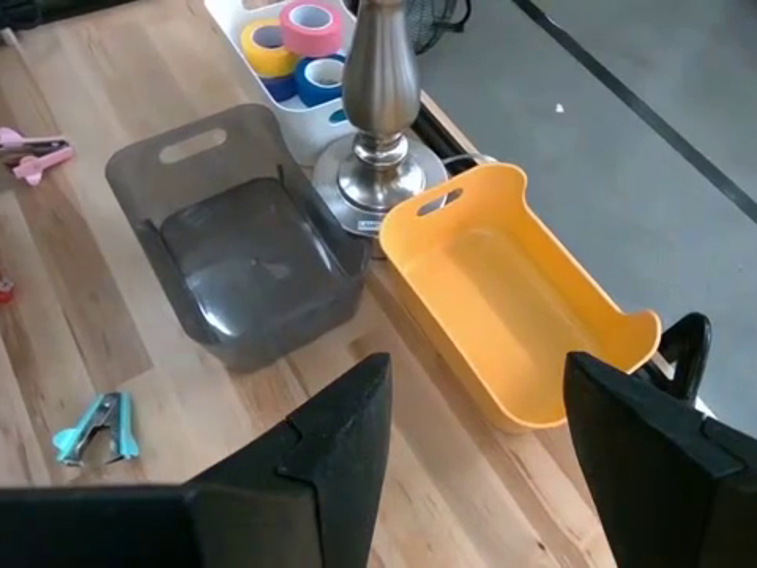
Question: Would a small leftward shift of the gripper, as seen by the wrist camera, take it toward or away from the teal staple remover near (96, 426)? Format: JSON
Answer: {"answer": "toward"}

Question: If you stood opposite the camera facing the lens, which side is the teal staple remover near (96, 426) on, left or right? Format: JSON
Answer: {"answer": "right"}

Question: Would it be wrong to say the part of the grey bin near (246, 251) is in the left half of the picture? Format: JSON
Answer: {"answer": "no"}

